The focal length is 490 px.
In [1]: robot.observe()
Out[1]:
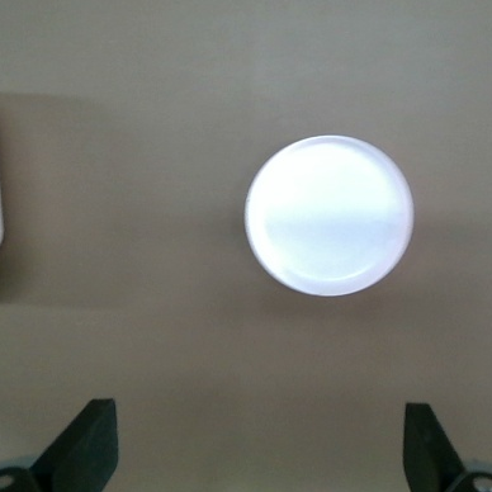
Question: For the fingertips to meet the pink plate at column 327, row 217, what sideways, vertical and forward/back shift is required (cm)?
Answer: right 5.0 / up 3.3 / forward 41.6

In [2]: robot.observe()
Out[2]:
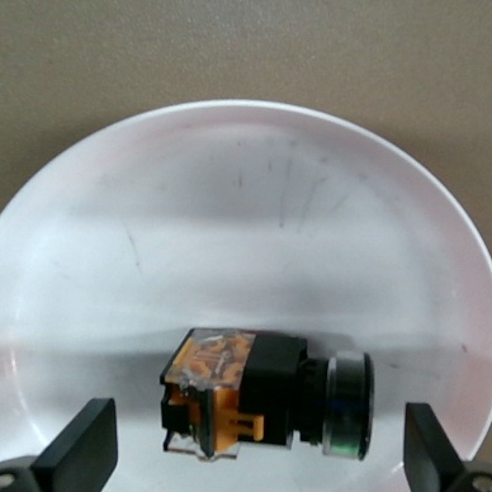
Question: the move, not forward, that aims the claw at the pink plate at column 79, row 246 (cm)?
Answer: left 6.4 / up 5.5

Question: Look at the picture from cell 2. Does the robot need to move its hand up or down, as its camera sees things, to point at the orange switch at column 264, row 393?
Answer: up

